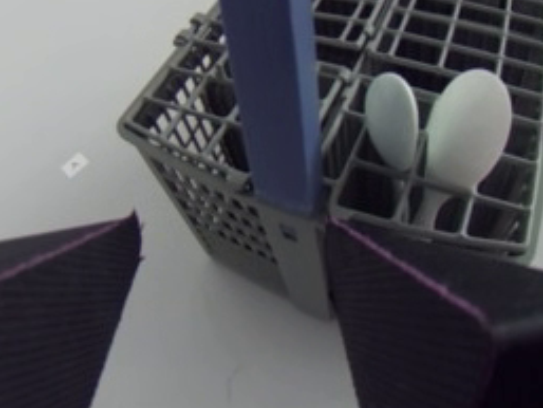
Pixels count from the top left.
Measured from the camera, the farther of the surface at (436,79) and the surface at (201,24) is the surface at (201,24).
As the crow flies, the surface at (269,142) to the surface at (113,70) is 293 mm.
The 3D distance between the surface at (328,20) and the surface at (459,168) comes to 92 mm.
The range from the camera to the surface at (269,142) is 123 mm.
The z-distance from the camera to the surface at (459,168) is 125 mm.
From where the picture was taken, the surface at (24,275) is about 64 mm away.
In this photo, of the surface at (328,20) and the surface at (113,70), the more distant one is the surface at (113,70).
